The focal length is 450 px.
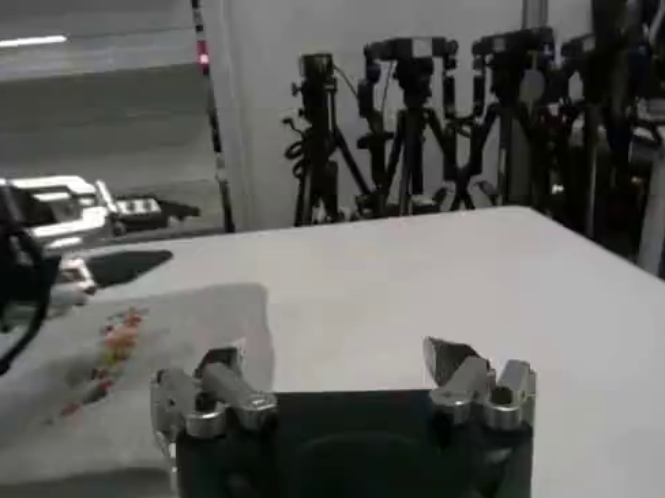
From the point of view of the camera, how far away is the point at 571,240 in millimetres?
551

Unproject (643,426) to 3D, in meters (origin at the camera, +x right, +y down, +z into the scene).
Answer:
(0.184, 0.105, 0.263)

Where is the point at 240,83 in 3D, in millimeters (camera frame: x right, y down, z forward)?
(-303, -543, 1488)

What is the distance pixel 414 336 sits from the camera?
14.85 inches

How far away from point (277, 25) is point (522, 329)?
1.41 m

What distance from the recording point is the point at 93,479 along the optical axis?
0.26 m

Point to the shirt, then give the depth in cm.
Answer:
(180,319), 43.8 cm

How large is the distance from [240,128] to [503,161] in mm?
837

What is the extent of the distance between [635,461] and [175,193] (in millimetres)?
1236

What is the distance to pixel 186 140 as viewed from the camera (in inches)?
53.50

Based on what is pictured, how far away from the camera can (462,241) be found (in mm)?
577

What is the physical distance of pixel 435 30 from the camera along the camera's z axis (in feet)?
5.23

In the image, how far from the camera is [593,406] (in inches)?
11.12

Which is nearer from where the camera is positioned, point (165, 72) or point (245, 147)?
point (165, 72)

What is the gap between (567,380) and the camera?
30.8 cm

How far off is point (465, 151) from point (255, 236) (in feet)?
3.09

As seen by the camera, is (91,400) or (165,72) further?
(165,72)

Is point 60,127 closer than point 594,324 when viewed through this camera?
No
